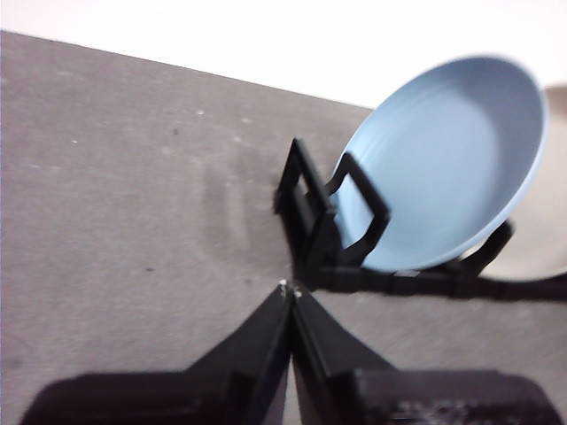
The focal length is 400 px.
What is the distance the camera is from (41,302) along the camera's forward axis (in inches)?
9.72

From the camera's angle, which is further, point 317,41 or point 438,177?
point 317,41

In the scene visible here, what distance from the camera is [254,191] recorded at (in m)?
0.426

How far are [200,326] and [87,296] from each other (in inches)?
2.94

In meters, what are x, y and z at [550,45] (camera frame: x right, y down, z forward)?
(0.522, -0.336, 0.807)

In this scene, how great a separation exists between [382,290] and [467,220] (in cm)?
9.0

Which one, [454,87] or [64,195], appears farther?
[454,87]

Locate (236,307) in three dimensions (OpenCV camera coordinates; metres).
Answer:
(-0.039, 0.068, 0.288)

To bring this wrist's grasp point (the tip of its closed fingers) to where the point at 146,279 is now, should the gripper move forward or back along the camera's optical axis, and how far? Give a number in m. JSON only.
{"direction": "forward", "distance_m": 0.153}

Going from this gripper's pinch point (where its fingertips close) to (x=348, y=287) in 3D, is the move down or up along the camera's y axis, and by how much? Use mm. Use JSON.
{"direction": "down", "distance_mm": 34}

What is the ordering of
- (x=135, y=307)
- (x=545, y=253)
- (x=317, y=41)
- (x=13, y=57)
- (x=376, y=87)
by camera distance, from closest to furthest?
(x=135, y=307) → (x=545, y=253) → (x=13, y=57) → (x=317, y=41) → (x=376, y=87)

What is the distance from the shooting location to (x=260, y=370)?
0.079 m

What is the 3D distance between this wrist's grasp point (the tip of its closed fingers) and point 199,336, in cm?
14.8

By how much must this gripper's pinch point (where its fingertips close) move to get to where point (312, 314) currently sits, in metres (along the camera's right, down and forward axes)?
(0.006, 0.000, -0.028)

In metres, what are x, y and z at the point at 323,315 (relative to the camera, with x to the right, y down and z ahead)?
(0.009, 0.027, 0.104)

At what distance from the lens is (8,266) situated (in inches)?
10.30

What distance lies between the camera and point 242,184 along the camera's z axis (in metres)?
0.431

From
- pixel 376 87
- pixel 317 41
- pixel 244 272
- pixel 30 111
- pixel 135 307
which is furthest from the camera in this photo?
pixel 376 87

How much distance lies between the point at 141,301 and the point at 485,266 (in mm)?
288

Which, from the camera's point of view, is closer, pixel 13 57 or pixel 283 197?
pixel 283 197

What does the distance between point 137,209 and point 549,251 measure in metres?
0.357

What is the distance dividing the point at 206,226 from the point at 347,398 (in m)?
0.309

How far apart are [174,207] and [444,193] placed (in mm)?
235

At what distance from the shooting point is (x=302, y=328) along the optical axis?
0.319ft

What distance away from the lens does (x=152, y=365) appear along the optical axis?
0.768ft

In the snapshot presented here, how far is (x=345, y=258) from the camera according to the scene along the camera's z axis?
32.4cm

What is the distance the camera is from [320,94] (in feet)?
2.583
